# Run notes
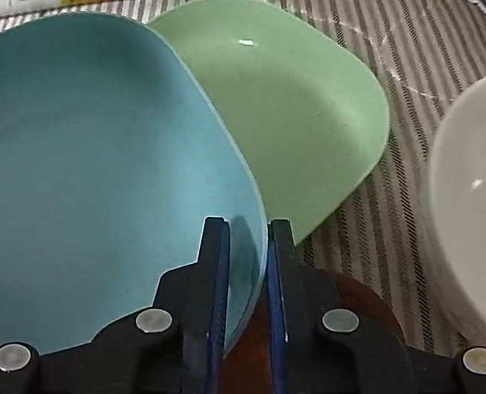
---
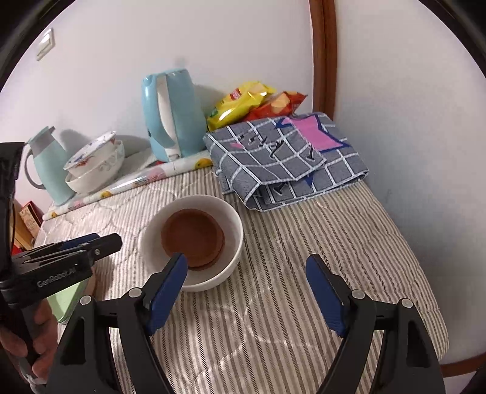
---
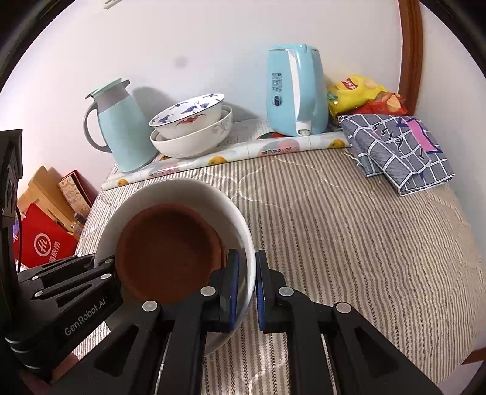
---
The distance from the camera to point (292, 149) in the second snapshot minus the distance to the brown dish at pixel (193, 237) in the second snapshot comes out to 10.7 centimeters.
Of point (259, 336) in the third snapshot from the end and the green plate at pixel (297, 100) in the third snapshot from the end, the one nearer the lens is point (259, 336) in the third snapshot from the end.
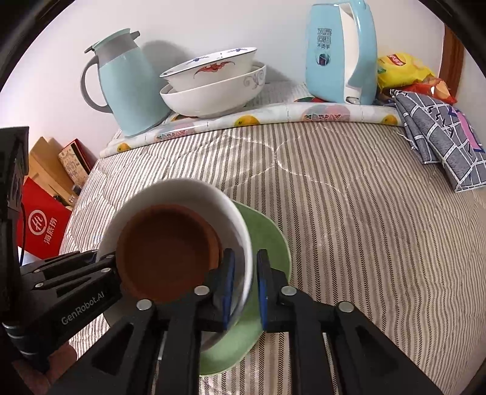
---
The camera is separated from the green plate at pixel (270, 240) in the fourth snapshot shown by 14.7 centimeters.
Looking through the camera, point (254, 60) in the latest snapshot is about 32.8 centimeters away.
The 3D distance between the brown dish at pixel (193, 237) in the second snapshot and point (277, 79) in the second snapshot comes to 49.1 centimeters.
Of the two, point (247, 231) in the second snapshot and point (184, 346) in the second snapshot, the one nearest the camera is point (184, 346) in the second snapshot.
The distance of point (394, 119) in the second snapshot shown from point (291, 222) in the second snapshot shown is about 33.5 centimeters.
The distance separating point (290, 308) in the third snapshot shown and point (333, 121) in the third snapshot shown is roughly 44.8 centimeters.
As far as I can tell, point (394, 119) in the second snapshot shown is 28.0 centimeters from the camera.
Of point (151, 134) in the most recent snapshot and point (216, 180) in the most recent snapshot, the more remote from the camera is point (151, 134) in the most recent snapshot.
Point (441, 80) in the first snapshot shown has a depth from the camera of 23.5 centimeters.
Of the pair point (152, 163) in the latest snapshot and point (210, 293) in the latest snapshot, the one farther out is point (152, 163) in the latest snapshot.
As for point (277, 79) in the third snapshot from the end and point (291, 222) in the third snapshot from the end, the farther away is point (277, 79) in the third snapshot from the end.
